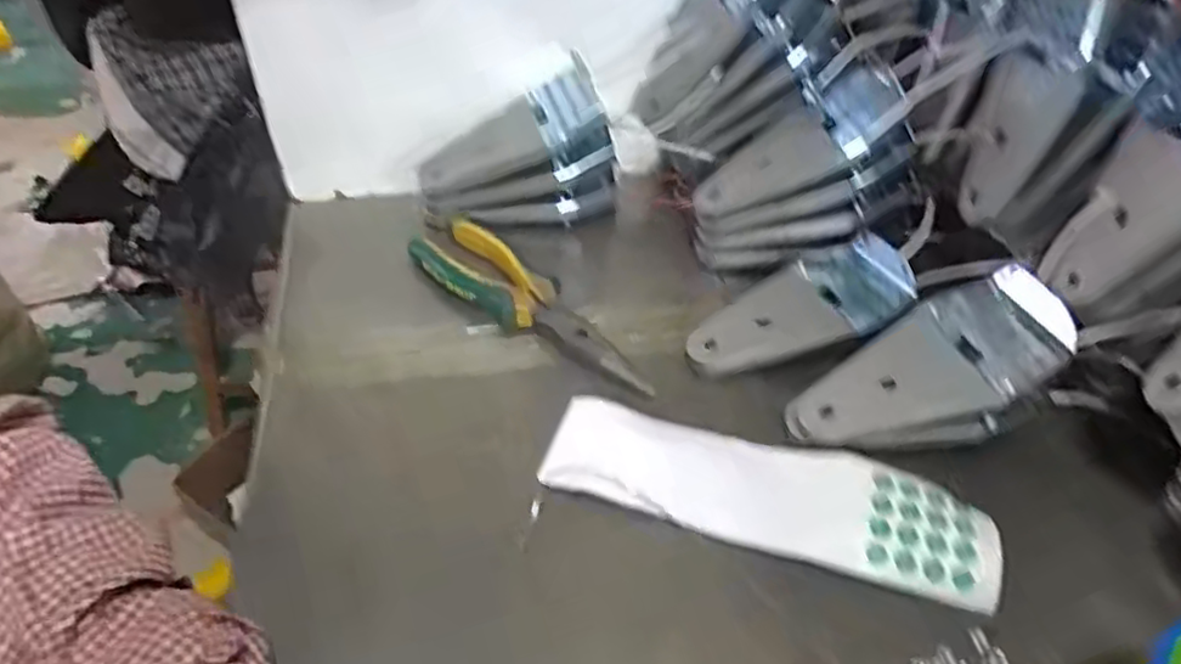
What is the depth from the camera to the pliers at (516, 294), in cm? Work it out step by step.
Opposite edges: (417, 235), (655, 394)
Physical size across the view ≈ 17.9 cm
Size in pixels = √((655 - 417)² + (394 - 235)²) = 286 px
Focal length ≈ 780 px
Distance = focal length × physical size / size in pixels = 780 × 17.9 / 286 = 48.8 cm
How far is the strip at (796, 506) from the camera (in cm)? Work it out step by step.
Opposite edges: (553, 433), (1002, 561)
Physical size across the view ≈ 23.6 cm
Size in pixels = √((1002 - 553)² + (561 - 433)²) = 467 px
Distance = focal length × physical size / size in pixels = 780 × 23.6 / 467 = 39.4 cm
